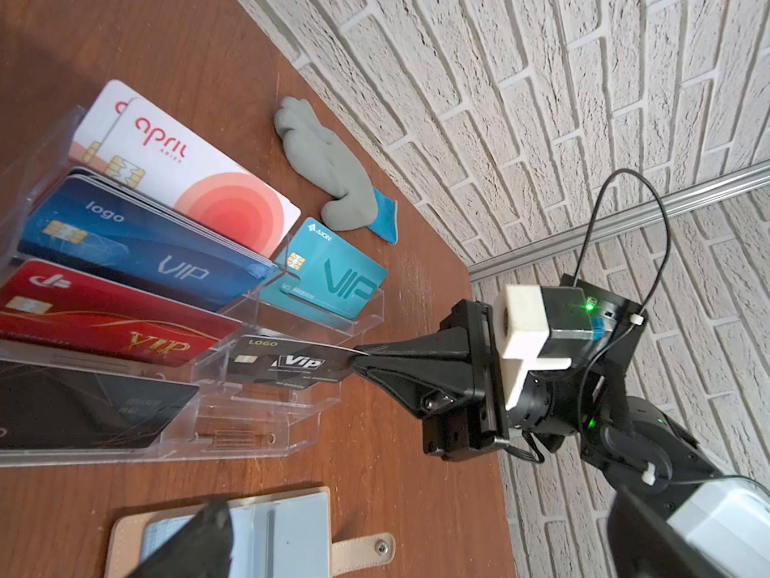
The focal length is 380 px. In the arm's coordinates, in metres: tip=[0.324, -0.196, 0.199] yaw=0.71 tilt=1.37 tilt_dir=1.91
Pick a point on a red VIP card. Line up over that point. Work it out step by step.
Red VIP card: pixel (60, 307)
Where the gripper would land: (38, 568)
Gap right in the image ≈ -0.056 m (measured parallel to the ground, though from here the point appears right of the landing spot)
Gap up in the image ≈ 0.074 m
Image right, in the arm's axes = (cos(yaw), sin(yaw)) = (cos(0.71), sin(0.71)) = (0.758, 0.652)
Image up, in the arm's axes = (-sin(yaw), cos(yaw)) = (-0.652, 0.758)
Move = gap right · image right + gap up · image up = -0.056 · (0.758, 0.652) + 0.074 · (-0.652, 0.758) = (-0.091, 0.020) m
Target = tip + move = (0.324, -0.196) + (-0.091, 0.020) = (0.233, -0.176) m
Distance to move = √((-0.091)² + 0.020²) = 0.093 m
Lined up already (within 0.02 m)? 0.093 ≥ 0.02, so no
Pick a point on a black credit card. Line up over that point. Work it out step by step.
Black credit card: pixel (4, 404)
Where the gripper would land: (38, 568)
Gap right in the image ≈ -0.049 m
Gap up in the image ≈ 0.044 m
Image right, in the arm's axes = (cos(yaw), sin(yaw)) = (cos(0.71), sin(0.71)) = (0.758, 0.652)
Image up, in the arm's axes = (-sin(yaw), cos(yaw)) = (-0.652, 0.758)
Move = gap right · image right + gap up · image up = -0.049 · (0.758, 0.652) + 0.044 · (-0.652, 0.758) = (-0.066, 0.001) m
Target = tip + move = (0.324, -0.196) + (-0.066, 0.001) = (0.258, -0.195) m
Distance to move = √((-0.066)² + 0.001²) = 0.066 m
Lined up already (within 0.02 m)? 0.066 ≥ 0.02, so no
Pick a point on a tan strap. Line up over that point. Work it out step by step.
Tan strap: pixel (370, 551)
Where the gripper would land: (38, 568)
Gap right in the image ≈ 0.218 m
Gap up in the image ≈ 0.028 m
Image right, in the arm's axes = (cos(yaw), sin(yaw)) = (cos(0.71), sin(0.71)) = (0.758, 0.652)
Image up, in the arm's axes = (-sin(yaw), cos(yaw)) = (-0.652, 0.758)
Move = gap right · image right + gap up · image up = 0.218 · (0.758, 0.652) + 0.028 · (-0.652, 0.758) = (0.147, 0.163) m
Target = tip + move = (0.324, -0.196) + (0.147, 0.163) = (0.471, -0.033) m
Distance to move = √(0.147² + 0.163²) = 0.219 m
Lined up already (within 0.02 m)? 0.219 ≥ 0.02, so no
